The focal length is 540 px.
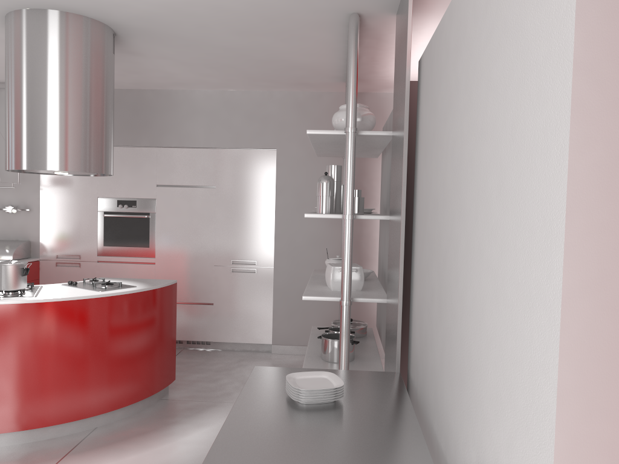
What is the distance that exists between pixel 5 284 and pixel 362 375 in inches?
87.6

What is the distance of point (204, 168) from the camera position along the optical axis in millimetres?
5323

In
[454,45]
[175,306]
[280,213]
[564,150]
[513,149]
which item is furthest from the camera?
[280,213]

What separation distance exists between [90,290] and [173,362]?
95 centimetres

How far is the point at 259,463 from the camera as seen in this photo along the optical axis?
5.39 feet

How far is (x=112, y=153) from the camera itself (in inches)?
141

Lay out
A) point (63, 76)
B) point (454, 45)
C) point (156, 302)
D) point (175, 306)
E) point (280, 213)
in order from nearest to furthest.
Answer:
1. point (454, 45)
2. point (63, 76)
3. point (156, 302)
4. point (175, 306)
5. point (280, 213)

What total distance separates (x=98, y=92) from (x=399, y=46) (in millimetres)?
1878

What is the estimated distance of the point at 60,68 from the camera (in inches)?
126

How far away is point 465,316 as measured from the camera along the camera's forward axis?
1.52 metres

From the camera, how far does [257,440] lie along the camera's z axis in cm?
181

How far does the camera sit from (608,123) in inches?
33.8

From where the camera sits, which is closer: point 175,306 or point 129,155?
point 175,306

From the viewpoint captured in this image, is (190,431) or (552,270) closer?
(552,270)

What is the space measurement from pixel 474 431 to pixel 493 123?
2.58ft

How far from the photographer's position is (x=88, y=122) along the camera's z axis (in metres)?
3.32

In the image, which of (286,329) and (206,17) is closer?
(206,17)

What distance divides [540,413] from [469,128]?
0.86m

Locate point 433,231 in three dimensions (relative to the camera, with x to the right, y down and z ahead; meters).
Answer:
(0.48, 0.00, 2.07)

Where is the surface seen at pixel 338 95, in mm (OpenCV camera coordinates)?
(285, -1333, 5220)

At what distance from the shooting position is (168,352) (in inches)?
159

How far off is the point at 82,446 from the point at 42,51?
237 cm

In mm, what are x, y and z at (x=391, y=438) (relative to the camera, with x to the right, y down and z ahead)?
(282, 713, 1845)
